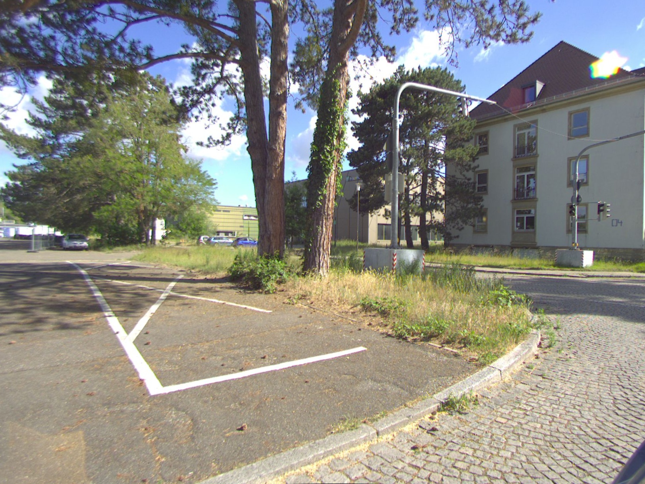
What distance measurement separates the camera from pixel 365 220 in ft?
164

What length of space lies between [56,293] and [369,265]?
822cm

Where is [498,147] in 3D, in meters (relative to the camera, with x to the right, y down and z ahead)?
(15.70, -8.11, 34.95)

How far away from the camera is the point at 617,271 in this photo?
62.9 feet

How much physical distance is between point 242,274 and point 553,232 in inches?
1126

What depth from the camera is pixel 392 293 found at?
27.3 feet

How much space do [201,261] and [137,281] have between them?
443 cm

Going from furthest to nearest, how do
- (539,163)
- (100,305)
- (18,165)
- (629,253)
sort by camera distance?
(18,165), (539,163), (629,253), (100,305)

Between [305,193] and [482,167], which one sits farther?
[482,167]

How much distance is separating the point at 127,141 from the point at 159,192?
490 centimetres

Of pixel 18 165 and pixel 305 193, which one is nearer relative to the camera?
pixel 305 193

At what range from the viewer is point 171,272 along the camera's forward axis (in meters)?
13.1

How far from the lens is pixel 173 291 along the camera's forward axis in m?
9.16

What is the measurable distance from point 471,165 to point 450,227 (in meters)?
7.95

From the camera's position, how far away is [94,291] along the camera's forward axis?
8865 mm

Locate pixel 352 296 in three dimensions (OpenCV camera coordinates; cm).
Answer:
(61, 105, 803)

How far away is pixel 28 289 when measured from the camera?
877 cm

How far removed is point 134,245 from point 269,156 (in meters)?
30.0

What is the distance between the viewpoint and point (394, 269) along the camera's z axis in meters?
10.9

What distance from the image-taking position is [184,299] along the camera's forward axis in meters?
8.27

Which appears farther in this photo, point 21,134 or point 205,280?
point 21,134

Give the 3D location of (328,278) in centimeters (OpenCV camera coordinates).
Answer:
(17, 91, 1035)

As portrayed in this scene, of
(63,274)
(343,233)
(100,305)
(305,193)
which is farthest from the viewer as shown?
(343,233)
